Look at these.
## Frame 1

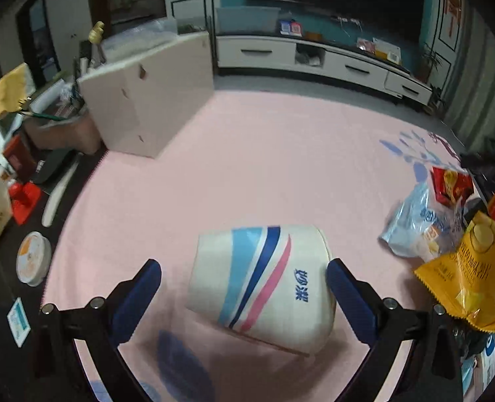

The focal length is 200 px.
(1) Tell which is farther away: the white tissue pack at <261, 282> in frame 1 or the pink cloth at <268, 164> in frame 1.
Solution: The pink cloth
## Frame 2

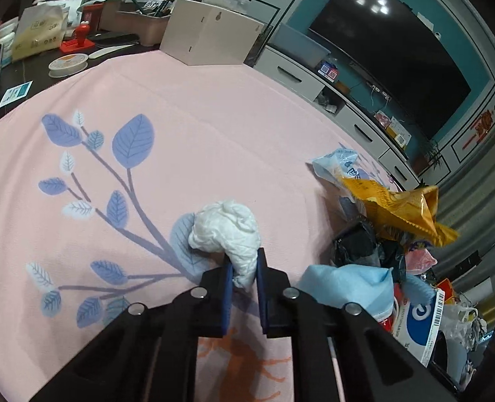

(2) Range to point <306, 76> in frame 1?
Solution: 140 cm
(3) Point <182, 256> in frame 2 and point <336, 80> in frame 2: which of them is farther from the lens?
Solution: Point <336, 80> in frame 2
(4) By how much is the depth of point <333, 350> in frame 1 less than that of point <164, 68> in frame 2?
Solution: 13 cm
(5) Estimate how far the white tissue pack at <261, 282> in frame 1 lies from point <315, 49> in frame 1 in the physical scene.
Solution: 173 cm
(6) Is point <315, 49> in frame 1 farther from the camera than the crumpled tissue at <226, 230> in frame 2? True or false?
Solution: True
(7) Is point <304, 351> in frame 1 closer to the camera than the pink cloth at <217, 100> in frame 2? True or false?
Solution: True
